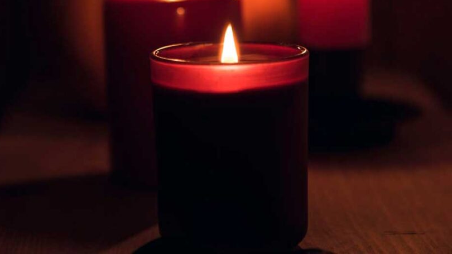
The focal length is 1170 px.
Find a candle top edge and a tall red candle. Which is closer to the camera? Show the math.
Candle top edge: at (213, 57), depth ≈ 57.7 cm
Tall red candle: at (145, 33), depth ≈ 64.1 cm
Compare the depths: 57.7 < 64.1
Closer to the camera: candle top edge
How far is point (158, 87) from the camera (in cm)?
55.7
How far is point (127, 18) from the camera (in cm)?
64.5
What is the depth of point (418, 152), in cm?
71.2
